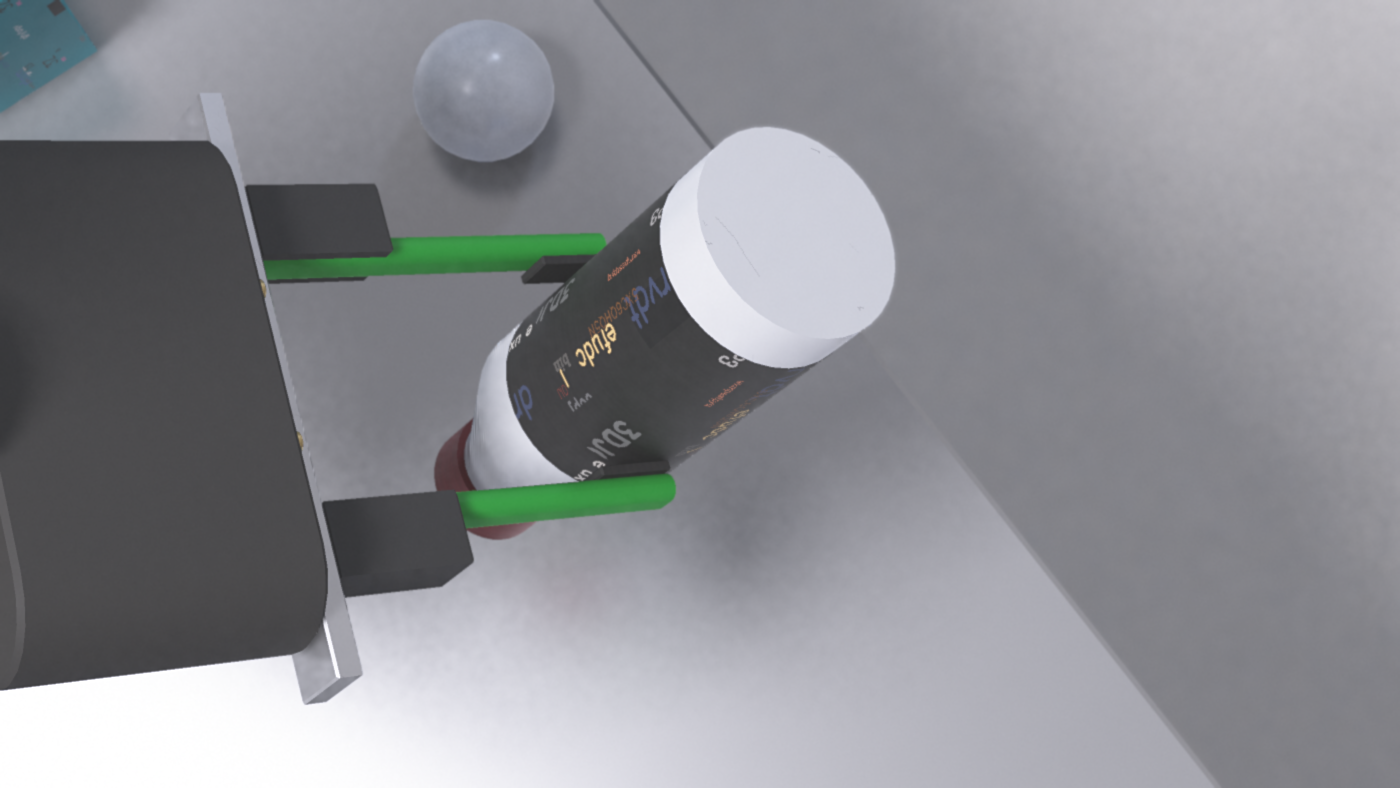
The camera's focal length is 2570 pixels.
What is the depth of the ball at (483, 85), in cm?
77.1
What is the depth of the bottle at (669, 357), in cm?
56.8
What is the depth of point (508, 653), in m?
0.77
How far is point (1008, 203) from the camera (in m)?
1.44
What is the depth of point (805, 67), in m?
1.46
